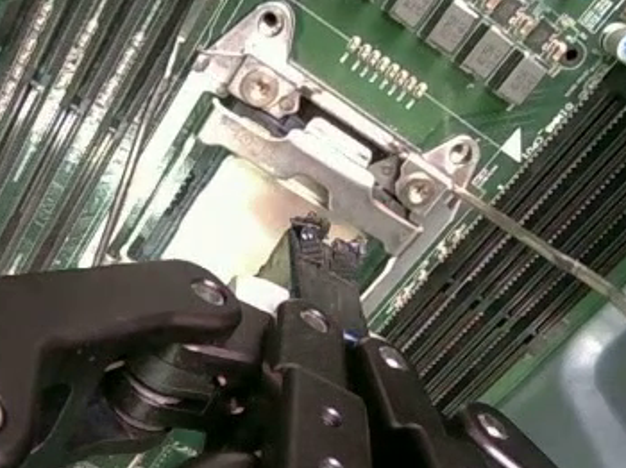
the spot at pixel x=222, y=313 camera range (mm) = 110
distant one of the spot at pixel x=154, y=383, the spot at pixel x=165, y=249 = spot at pixel x=165, y=249
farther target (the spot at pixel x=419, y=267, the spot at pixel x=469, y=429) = spot at pixel x=419, y=267
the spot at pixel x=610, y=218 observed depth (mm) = 188
